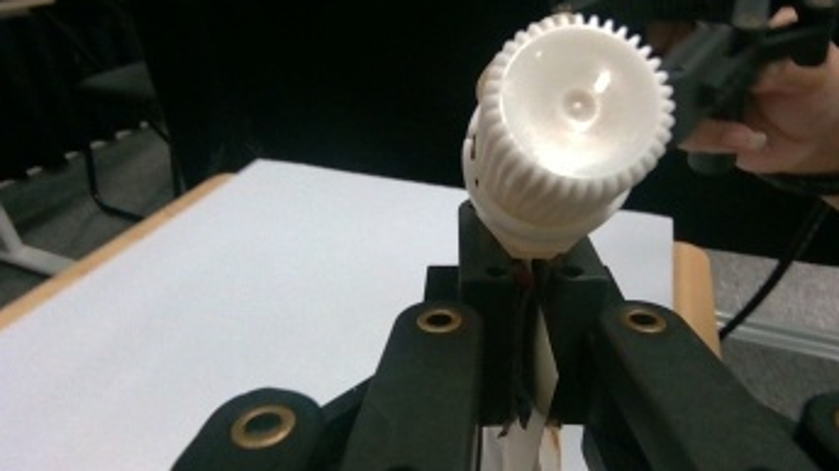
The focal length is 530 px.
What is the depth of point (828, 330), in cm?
130.1
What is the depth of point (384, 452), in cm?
5.1
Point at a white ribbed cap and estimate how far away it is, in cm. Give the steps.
Location: (567, 140)
Edge pixels: (493, 64), (626, 197)
Apparent size = √((626 - 493)² + (197 - 64)²) = 188 px
Real size ≈ 2.4 cm
Distance = focal length · real size / apparent size = 530 · 2.4 / 188 = 6.8 cm
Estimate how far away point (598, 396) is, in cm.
7.6
